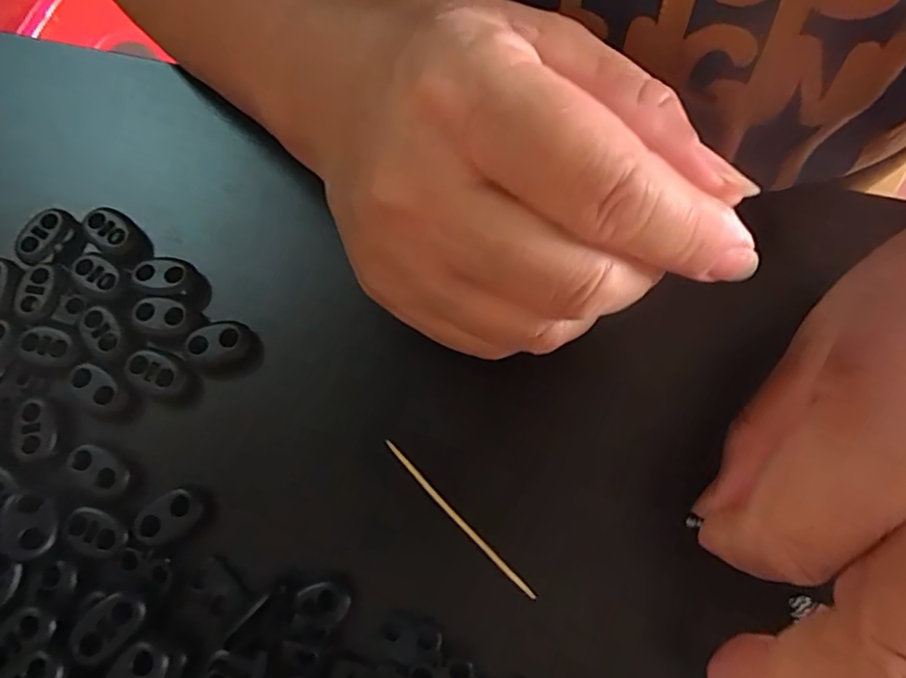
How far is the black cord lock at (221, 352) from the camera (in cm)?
19.3
